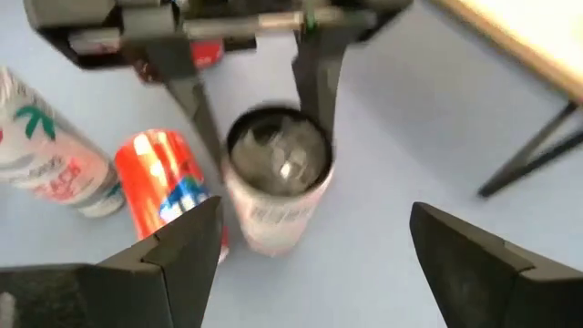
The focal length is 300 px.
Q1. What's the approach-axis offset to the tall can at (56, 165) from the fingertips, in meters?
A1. ~0.095 meters

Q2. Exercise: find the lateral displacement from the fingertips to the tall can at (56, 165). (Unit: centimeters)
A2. Left by 17.7 centimeters

